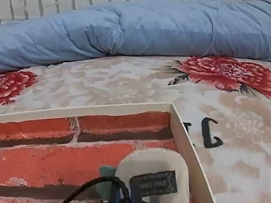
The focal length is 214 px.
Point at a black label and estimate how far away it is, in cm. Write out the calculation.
Pixel: (154, 177)
Opposite edges: (151, 173), (154, 196)
Size in the image = sqrt((154 - 151)^2 + (196 - 173)^2) = 23 px
Real size: about 1.6 cm
Distance = focal length * real size / size in the image = 214 * 1.6 / 23 = 14.9 cm
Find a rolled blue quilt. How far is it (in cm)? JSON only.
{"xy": [140, 32], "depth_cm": 50.8}
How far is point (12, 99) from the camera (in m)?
0.39
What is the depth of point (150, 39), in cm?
51.2
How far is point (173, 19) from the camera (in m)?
0.51
